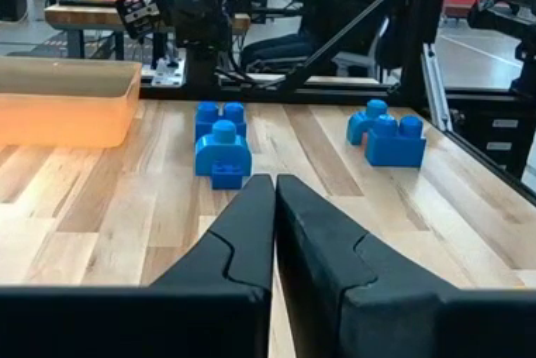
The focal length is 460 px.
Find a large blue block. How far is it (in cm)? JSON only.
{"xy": [221, 148], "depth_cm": 49.7}
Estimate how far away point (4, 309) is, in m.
0.035
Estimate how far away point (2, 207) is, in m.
0.429
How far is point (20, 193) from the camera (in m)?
0.452
